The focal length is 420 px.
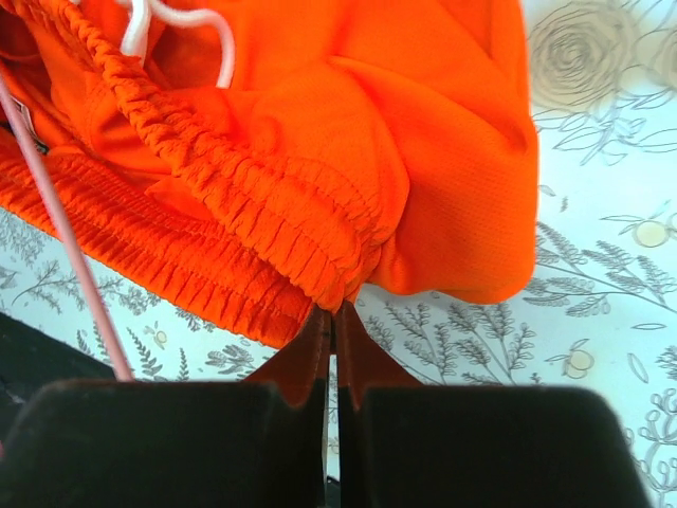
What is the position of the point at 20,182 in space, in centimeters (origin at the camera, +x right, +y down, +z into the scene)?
(-13.4, -3.2, 17.3)

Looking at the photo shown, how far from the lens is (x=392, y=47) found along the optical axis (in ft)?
0.548

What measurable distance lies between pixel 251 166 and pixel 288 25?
0.260ft

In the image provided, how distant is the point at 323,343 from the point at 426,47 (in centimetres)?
12.5

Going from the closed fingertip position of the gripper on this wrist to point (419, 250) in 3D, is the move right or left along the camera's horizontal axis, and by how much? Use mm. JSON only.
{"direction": "right", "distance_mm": 33}

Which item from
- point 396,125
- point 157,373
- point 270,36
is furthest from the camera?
point 157,373

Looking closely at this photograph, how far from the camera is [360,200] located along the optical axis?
0.482 feet

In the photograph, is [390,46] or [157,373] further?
[157,373]

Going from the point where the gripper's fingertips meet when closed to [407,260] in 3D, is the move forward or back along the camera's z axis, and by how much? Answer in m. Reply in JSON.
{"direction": "forward", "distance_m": 0.021}

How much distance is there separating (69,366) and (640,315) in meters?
0.350

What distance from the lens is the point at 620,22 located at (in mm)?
158

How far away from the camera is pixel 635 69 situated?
6.25 inches

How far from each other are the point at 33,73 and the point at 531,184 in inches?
8.95

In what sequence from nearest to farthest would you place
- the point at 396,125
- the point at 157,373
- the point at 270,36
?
the point at 396,125 → the point at 270,36 → the point at 157,373

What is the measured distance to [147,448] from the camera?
0.031 meters

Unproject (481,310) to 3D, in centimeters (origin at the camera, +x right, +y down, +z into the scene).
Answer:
(6.6, 2.4, 19.3)

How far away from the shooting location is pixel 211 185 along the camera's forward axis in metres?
0.142

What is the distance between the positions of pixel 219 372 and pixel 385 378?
193 mm

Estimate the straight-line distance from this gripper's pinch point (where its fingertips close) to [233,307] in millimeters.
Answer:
39

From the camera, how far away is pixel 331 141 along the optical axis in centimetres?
15.4

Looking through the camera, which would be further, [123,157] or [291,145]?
[123,157]

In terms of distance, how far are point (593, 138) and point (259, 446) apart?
0.184 metres

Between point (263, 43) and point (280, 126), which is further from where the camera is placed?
point (263, 43)

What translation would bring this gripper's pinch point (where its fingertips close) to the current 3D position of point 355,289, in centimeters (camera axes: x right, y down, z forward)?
(0.8, -0.8, 0.8)

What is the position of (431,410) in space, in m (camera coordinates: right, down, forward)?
(0.007, 0.012, 0.032)

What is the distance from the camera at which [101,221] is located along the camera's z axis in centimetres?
16.8

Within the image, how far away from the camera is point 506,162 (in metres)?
0.139
